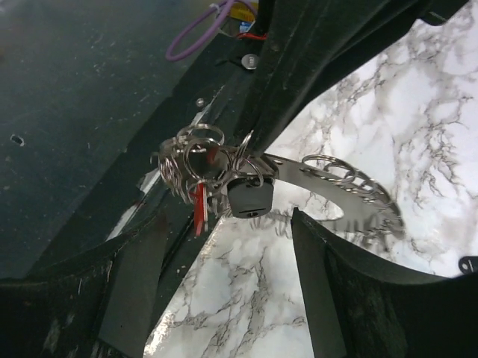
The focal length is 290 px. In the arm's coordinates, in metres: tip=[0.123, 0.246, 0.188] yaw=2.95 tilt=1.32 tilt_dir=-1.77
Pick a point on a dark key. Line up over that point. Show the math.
Dark key: pixel (249, 201)
Going straight down, the gripper lands at: (229, 219)
Offset right in the image ≈ 0.010 m
Offset up in the image ≈ 0.002 m
Image right, in the arm's axes = (cos(yaw), sin(yaw)) = (cos(2.95), sin(2.95)) = (-0.982, 0.190)
Image up, in the arm's axes = (-sin(yaw), cos(yaw)) = (-0.190, -0.982)
Move = offset right × image right + offset up × image up = 0.010 × (-0.982, 0.190) + 0.002 × (-0.190, -0.982) = (-0.010, 0.000) m
New position = tip + move = (0.123, 0.246) + (-0.010, 0.000) = (0.113, 0.246) m
Distance to move = √((-0.010)² + 0.000²) = 0.010 m
Lined up before the move (within 0.02 m)? 0.010 < 0.02, so yes
